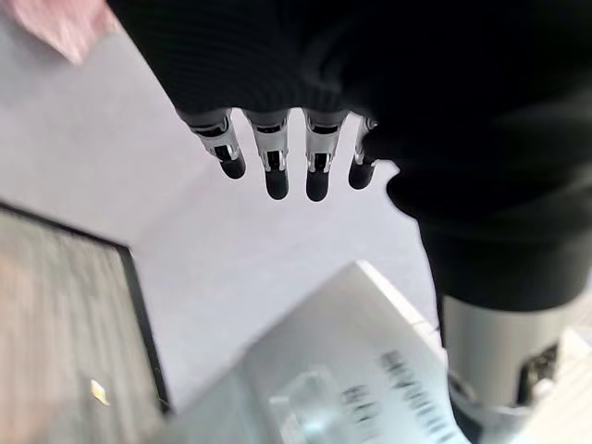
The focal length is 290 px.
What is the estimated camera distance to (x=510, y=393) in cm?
7.8

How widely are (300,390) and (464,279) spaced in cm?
17.9

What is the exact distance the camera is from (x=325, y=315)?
0.235m

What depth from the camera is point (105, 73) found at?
2.596ft

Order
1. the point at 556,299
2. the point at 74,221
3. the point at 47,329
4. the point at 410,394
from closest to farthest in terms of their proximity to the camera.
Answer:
the point at 556,299 → the point at 410,394 → the point at 47,329 → the point at 74,221

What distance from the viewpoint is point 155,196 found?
1149 mm

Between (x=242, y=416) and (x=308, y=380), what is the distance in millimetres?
57

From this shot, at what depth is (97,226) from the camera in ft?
3.693

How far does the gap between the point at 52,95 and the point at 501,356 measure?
3.550ft

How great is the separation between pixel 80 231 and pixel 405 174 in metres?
1.256

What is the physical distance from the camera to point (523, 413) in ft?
0.268

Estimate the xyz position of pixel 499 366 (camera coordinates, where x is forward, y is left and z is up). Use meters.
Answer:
(0.074, -0.050, -0.033)

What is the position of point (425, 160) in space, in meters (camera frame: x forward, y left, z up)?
(0.059, -0.025, 0.016)

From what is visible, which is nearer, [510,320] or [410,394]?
[510,320]

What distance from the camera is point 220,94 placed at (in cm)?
8.5

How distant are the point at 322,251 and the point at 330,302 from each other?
1.938 feet

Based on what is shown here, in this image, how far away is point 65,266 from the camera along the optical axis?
34.08 inches

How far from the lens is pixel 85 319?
0.814m

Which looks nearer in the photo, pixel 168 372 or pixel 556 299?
pixel 556 299

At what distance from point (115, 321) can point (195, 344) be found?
26.1cm

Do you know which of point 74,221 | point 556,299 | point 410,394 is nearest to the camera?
point 556,299

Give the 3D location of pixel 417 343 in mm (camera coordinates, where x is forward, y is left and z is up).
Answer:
(205, -81, -74)

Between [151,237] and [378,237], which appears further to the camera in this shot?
[151,237]
